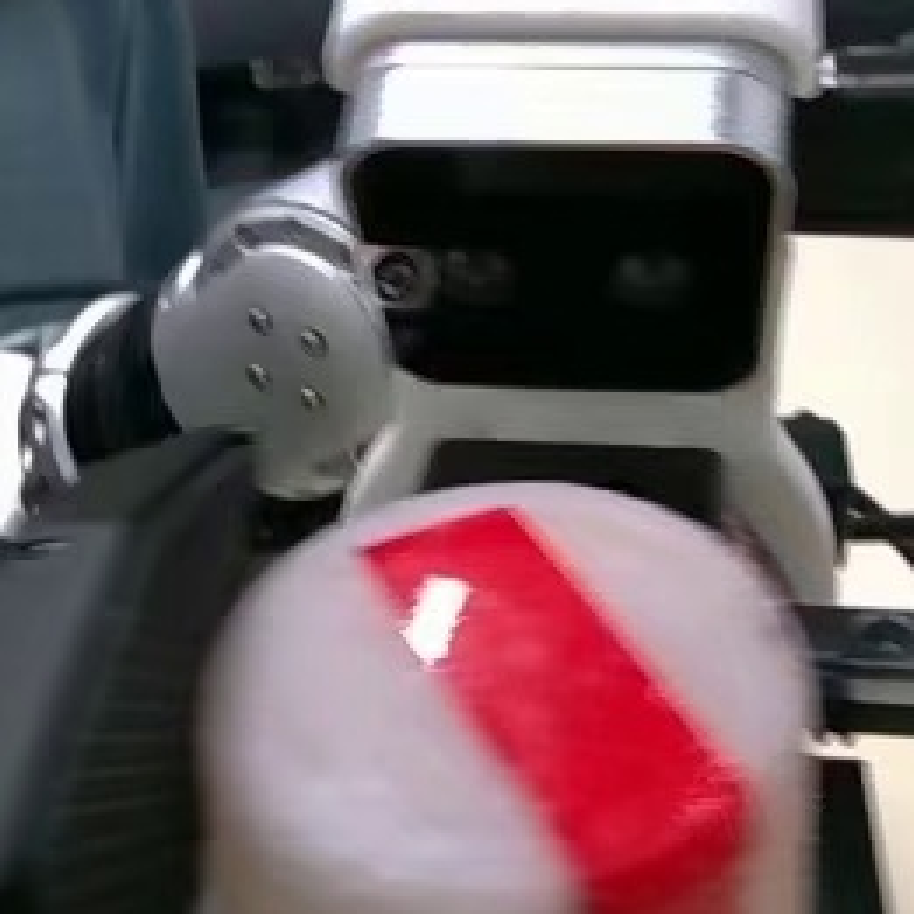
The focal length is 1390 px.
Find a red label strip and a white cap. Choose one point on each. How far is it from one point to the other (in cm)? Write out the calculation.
Red label strip: pixel (642, 800), depth ≈ 7.7 cm
White cap: pixel (509, 712), depth ≈ 8.1 cm
Difference across the image ≈ 0.8 cm
Depth difference = 8.1 - 7.7 = 0.4 cm
Straight-line distance = √(difference across the image² + depth difference²) = √(0.8² + 0.4²) = 0.9 cm
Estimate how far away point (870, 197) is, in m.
0.137
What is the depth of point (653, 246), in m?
0.132
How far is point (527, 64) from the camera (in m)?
0.125
